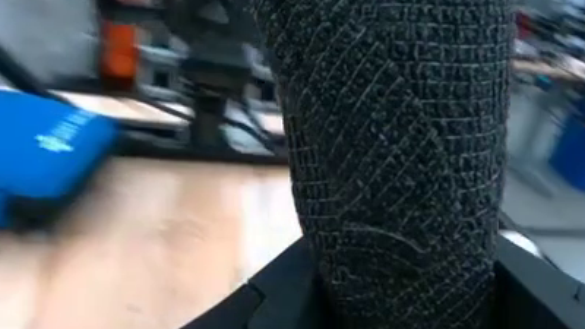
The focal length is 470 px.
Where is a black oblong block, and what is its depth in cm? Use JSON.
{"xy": [389, 146], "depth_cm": 7.0}
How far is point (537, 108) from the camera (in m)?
2.979
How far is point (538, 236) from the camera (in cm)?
246.7
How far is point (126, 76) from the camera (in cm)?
234.5
